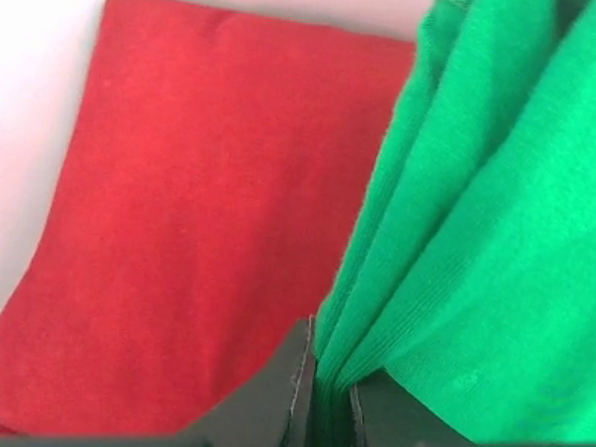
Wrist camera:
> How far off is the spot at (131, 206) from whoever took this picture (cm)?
Approximately 27.0 cm
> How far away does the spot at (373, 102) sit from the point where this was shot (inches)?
Approximately 9.4 in
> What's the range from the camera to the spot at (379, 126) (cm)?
Approximately 23.4 cm
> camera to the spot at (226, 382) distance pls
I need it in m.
Approximately 0.227 m
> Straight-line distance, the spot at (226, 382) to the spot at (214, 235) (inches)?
Approximately 2.4 in
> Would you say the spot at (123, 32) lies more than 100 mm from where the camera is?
Yes
